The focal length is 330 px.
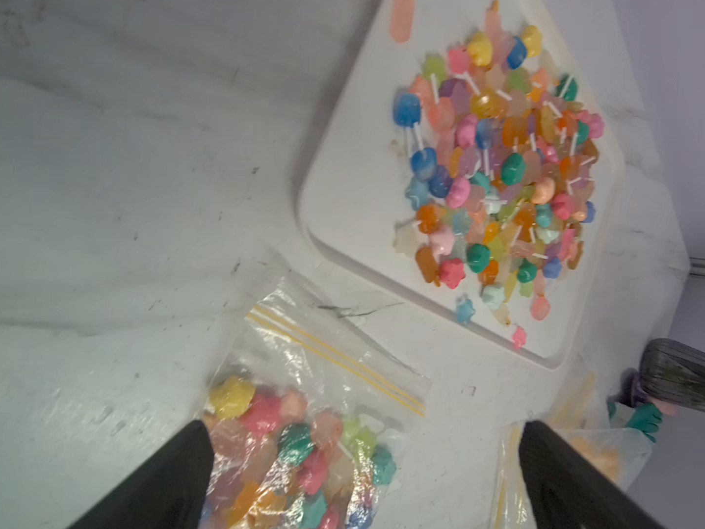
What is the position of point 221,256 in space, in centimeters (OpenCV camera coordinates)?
(-7.1, -0.4, 18.5)

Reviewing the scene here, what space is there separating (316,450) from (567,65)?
392 mm

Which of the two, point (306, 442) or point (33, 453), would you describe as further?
point (306, 442)

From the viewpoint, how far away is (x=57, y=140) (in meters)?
0.145

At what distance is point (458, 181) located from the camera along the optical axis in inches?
9.53

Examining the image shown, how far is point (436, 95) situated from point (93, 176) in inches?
7.97

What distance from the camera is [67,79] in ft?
0.471

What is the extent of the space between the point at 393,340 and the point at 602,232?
0.337 meters

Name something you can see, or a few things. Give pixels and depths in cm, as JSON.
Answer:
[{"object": "bag", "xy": [295, 452], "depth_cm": 21.6}]

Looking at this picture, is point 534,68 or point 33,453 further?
point 534,68

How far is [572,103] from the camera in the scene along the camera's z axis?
1.030 ft

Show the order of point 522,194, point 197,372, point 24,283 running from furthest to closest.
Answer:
point 522,194 > point 197,372 > point 24,283

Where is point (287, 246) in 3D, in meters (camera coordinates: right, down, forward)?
(-0.039, -0.010, 0.203)

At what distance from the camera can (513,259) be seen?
0.311m

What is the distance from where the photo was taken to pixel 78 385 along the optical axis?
163mm

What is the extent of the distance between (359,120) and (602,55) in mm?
347

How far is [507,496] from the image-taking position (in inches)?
15.27

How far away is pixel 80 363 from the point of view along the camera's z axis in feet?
0.532
